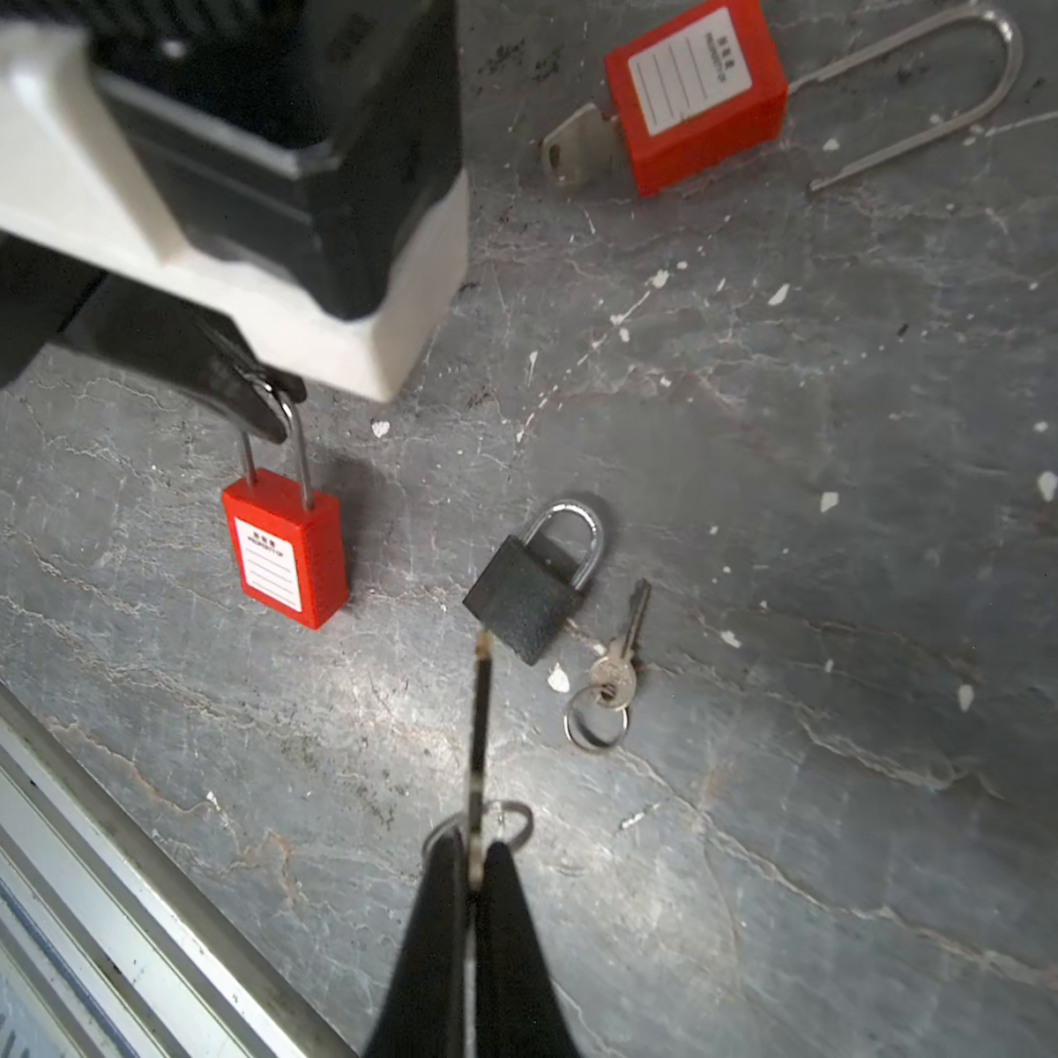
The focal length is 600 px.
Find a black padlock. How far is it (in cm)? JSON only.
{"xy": [521, 600], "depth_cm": 19.6}
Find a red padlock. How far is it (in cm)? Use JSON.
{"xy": [286, 519], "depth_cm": 20.5}
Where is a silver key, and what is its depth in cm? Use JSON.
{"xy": [615, 666], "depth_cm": 19.1}
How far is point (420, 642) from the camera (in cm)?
22.1
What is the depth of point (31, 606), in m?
0.303
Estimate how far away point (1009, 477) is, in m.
0.160
